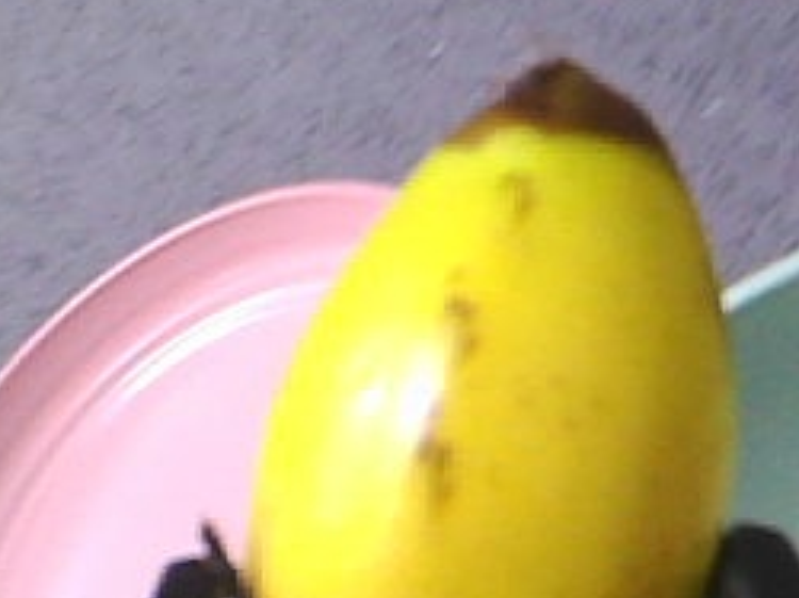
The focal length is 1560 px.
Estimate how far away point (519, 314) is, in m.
0.102
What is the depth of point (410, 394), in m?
0.100
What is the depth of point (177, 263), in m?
0.432
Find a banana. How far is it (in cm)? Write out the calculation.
Location: (496, 468)
Endpoints: (250, 528), (707, 581)
Apparent size = sqrt((707 - 250)^2 + (581 - 528)^2) = 460 px
Real size: about 3.0 cm
Depth = focal length * real size / apparent size = 1560 * 3.0 / 460 = 10.2 cm
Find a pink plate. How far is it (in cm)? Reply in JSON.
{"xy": [107, 446], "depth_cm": 42.9}
